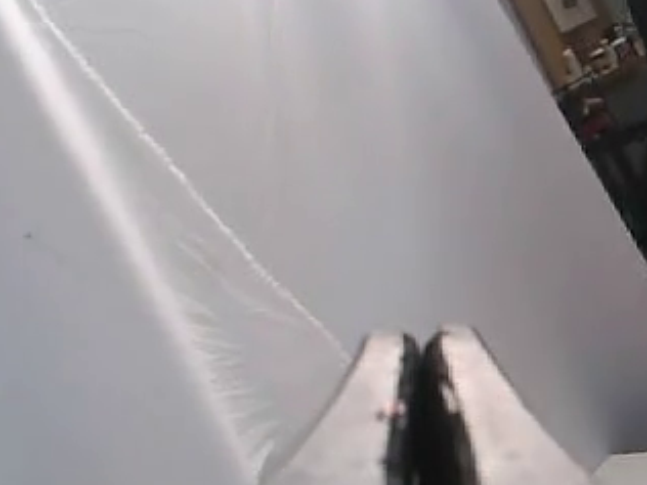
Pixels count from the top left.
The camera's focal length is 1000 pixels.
The depth at pixel (181, 373) is 83.4 cm.
The distance from the camera to pixel (416, 273) is 102.3 cm.
Of pixel (95, 273) and pixel (435, 258), the one sitting further away is pixel (435, 258).
